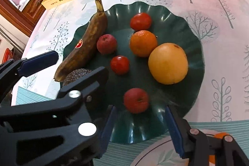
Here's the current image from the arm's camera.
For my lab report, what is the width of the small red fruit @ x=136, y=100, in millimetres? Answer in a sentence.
Edge to edge, the small red fruit @ x=136, y=100 spans 31 mm.
